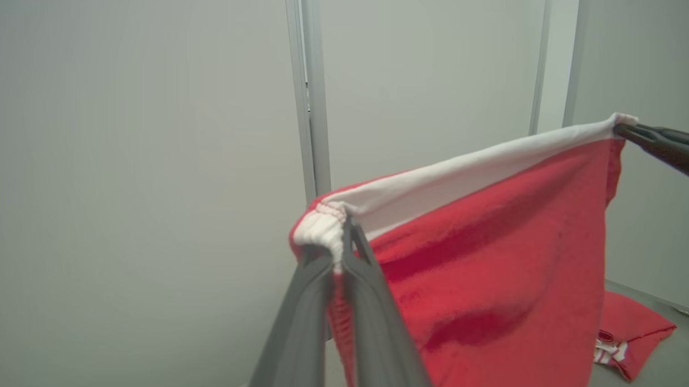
- What depth does the camera see the spot at pixel (101,332) at?
- 470 millimetres
- From this vantage point, how far off is the spot at pixel (243,241)?
- 602 millimetres
- So how far is the spot at pixel (592,58) from the spot at pixel (537,69)?
- 207 millimetres
- What is the distance between the camera and the spot at pixel (592,58)?
- 844 millimetres
- How far does the camera sit from the spot at pixel (182,193)?
- 515 millimetres
